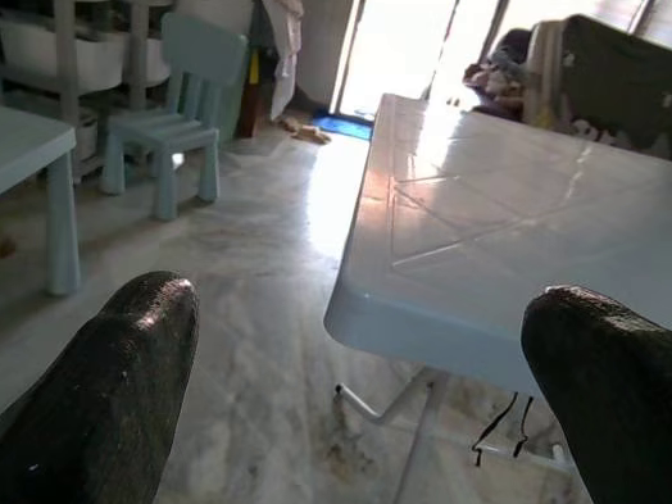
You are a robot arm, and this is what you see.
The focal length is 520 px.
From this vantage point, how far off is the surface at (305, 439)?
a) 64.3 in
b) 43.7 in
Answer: b) 43.7 in
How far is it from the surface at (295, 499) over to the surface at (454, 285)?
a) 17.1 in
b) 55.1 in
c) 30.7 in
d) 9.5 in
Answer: c) 30.7 in
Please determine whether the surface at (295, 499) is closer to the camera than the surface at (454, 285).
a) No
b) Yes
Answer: a) No
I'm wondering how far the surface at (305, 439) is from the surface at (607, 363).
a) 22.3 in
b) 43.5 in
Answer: b) 43.5 in
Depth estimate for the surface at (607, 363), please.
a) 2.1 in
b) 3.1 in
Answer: b) 3.1 in
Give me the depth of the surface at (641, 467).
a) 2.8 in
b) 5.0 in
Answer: a) 2.8 in
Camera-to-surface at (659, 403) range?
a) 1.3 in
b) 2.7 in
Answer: b) 2.7 in
